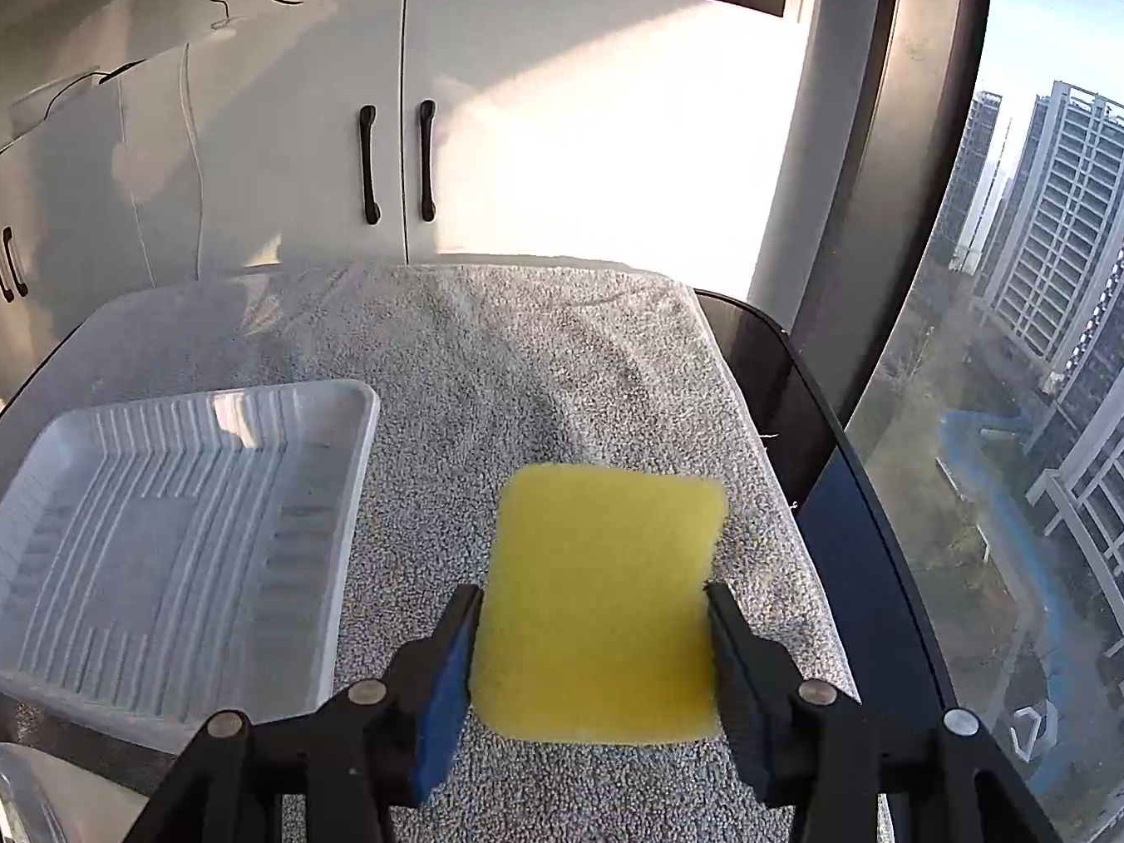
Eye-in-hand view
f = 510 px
What's the yellow sponge's width? Use inches.
=> 2
I want to know how far the yellow sponge is from the camera. Use inches.
=> 4
